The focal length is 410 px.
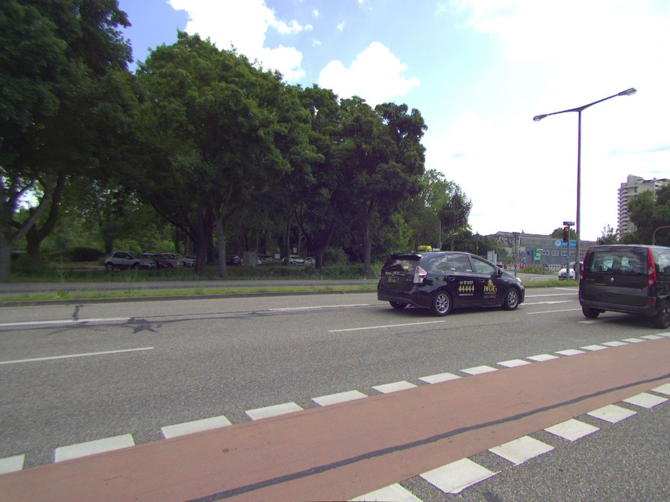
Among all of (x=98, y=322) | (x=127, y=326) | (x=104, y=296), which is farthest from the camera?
(x=104, y=296)

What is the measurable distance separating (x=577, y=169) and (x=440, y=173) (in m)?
51.0

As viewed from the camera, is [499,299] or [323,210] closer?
[499,299]

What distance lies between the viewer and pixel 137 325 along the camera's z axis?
7.83m

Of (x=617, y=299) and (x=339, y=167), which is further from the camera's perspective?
(x=339, y=167)

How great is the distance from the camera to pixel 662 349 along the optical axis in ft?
20.9

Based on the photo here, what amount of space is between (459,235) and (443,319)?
6724 centimetres

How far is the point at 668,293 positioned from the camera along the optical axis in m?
9.02

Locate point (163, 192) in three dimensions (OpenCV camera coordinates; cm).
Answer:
(-1220, -404, 2997)

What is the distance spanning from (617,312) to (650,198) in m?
52.3

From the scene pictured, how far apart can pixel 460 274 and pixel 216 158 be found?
734 inches

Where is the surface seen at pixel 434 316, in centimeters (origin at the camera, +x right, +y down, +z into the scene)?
(233, 145, 948)

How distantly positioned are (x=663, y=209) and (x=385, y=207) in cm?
4123

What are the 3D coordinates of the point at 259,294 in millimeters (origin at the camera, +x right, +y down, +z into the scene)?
(-2427, 1334, 13371)

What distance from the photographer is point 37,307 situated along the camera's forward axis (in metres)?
9.80

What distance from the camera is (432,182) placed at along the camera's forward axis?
7260 centimetres

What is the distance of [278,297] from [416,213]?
2411 inches

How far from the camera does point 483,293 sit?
10820 mm

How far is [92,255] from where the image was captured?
2370 inches

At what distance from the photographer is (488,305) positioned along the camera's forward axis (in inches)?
454

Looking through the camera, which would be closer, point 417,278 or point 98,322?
point 98,322

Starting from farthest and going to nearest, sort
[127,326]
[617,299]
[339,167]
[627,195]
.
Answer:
[627,195], [339,167], [617,299], [127,326]

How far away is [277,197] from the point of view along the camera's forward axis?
27.0 meters
